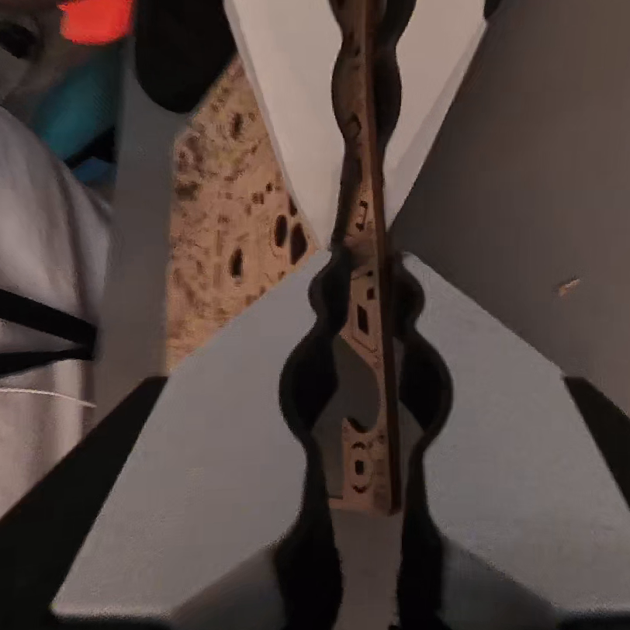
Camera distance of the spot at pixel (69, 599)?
7 centimetres
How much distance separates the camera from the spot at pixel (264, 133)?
22 centimetres
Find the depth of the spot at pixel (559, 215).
19 centimetres
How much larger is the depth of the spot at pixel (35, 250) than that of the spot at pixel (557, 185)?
15 centimetres
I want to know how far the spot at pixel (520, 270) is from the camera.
20 centimetres
